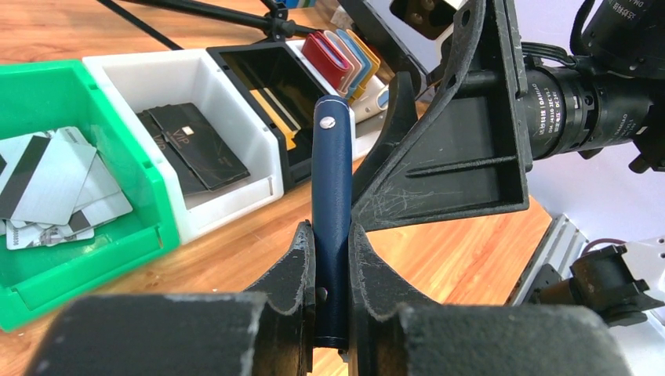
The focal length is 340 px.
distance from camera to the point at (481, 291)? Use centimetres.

48.3

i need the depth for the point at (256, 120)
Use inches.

13.8

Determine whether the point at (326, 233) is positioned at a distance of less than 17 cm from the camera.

Yes

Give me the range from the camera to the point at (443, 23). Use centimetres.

22.5

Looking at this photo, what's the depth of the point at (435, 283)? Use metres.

0.451

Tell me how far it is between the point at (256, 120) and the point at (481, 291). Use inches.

15.2

